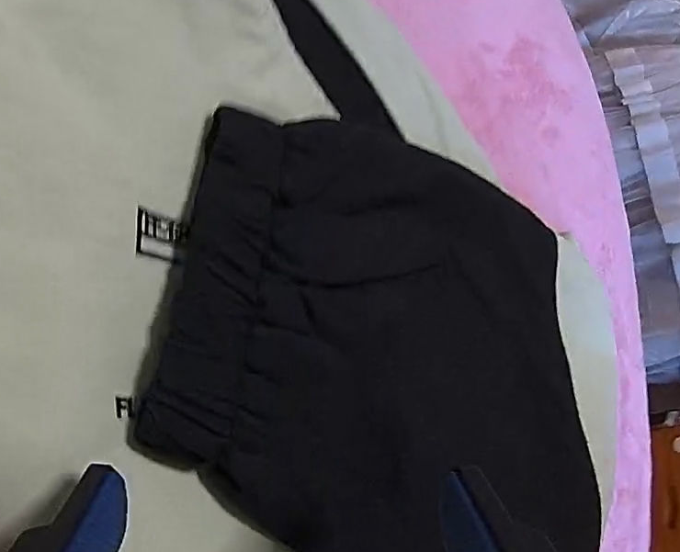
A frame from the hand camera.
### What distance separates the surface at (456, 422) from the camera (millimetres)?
196 mm

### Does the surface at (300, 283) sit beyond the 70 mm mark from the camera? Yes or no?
Yes

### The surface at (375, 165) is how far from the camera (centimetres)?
19.8 cm

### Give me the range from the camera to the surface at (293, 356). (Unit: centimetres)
15.7 cm

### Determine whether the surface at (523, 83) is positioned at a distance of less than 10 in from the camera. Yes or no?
No

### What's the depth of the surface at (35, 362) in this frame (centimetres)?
11.0 cm

